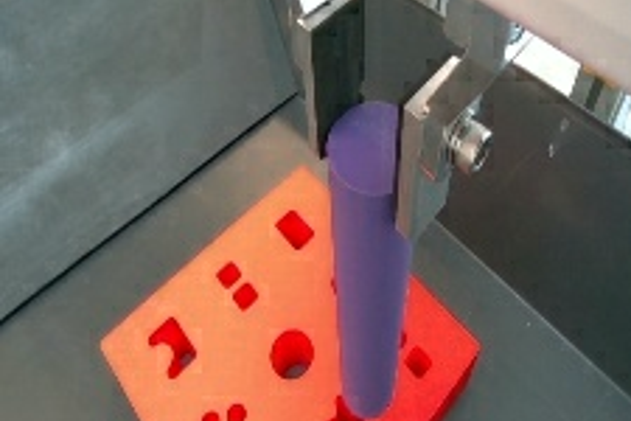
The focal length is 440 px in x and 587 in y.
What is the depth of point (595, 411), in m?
0.390
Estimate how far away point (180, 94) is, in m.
0.517
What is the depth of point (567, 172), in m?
0.370
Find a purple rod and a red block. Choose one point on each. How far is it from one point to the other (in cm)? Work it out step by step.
Purple rod: at (371, 262), depth ≈ 16.2 cm
Red block: at (231, 369), depth ≈ 35.4 cm
Difference across the image ≈ 12.3 cm
Depth difference = 35.4 - 16.2 = 19.2 cm
Total distance = sqrt(difference across the image^2 + depth difference^2) = sqrt(12.3^2 + 19.2^2) = 22.8 cm
